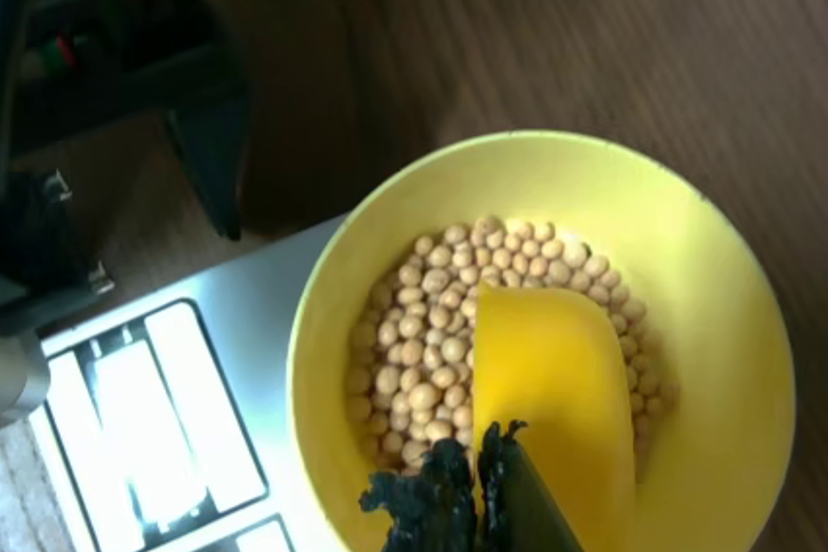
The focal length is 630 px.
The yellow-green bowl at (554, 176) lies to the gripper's right.
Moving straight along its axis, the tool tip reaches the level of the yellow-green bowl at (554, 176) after 93 mm.
